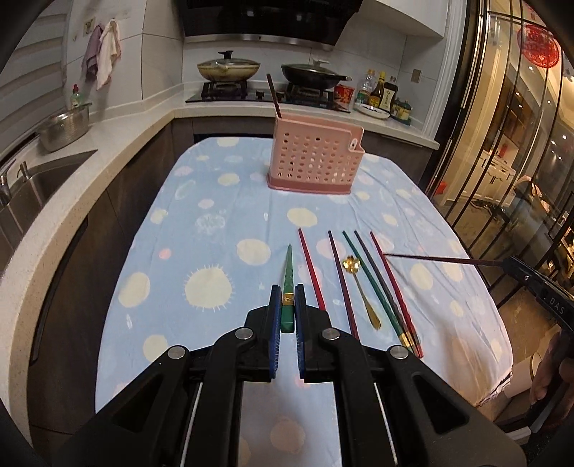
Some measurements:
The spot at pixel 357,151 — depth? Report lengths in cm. 40.4 cm.
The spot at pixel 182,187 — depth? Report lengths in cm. 40.5 cm.
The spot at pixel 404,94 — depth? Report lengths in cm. 113.4 cm.
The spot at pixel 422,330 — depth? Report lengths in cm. 25.4 cm.
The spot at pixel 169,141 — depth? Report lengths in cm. 74.3 cm.
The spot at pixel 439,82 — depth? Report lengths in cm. 78.8 cm.
